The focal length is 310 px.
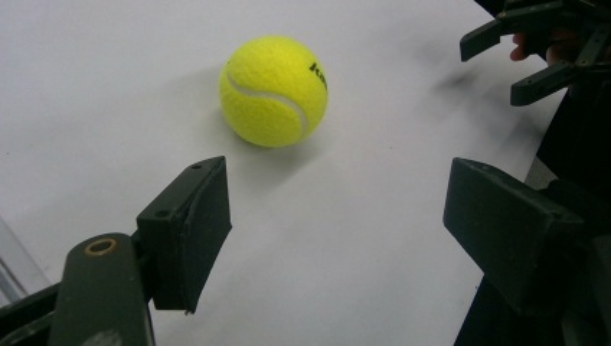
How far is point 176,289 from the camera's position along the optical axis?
69 millimetres

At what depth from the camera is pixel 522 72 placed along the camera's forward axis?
40.8 centimetres

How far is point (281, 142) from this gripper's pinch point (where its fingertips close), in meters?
0.078

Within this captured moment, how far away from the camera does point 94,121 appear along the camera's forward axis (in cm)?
18.1

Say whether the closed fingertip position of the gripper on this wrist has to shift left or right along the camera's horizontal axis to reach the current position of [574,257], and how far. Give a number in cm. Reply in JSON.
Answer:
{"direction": "right", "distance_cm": 4.7}

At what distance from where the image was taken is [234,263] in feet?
0.566

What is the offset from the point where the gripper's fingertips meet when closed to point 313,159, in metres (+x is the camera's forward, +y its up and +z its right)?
(0.113, 0.012, -0.004)

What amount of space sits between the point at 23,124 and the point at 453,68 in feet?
1.252

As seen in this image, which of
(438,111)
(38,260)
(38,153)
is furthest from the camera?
(438,111)

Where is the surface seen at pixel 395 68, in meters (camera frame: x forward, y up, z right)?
(0.314, 0.106, 0.090)

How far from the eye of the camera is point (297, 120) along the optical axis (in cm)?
17.3

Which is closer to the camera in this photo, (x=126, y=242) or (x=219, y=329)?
(x=126, y=242)

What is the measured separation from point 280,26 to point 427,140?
167mm

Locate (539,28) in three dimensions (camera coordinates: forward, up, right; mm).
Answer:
(284, 133, 214)

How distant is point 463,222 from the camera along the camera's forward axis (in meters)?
0.092

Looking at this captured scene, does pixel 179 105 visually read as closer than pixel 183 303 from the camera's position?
No

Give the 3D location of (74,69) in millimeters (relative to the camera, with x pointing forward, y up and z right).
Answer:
(192, 64, -143)

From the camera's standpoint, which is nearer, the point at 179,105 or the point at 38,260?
the point at 38,260

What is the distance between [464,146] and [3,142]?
1.101ft

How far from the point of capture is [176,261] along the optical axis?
6.8 cm

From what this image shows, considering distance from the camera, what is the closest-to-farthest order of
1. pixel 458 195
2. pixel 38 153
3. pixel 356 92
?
pixel 458 195 < pixel 38 153 < pixel 356 92

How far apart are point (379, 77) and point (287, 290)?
21.5 centimetres

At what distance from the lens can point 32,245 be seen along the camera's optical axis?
0.145m

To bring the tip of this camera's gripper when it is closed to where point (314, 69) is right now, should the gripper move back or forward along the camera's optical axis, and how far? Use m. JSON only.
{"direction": "forward", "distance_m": 0.063}

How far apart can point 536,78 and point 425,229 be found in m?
0.145

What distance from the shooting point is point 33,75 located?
0.597ft

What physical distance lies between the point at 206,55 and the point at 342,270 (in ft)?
0.597
